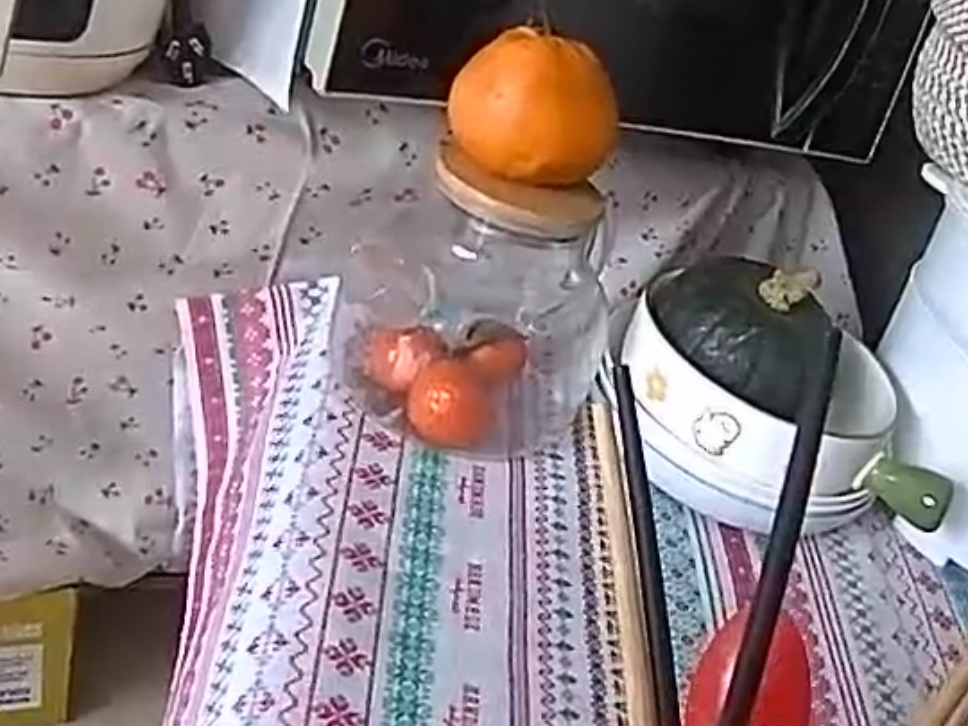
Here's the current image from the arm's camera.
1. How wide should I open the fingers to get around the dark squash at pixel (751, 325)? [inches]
About 3.6 in, judging by the image.
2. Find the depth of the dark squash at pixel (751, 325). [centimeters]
It's about 51.0 cm away.
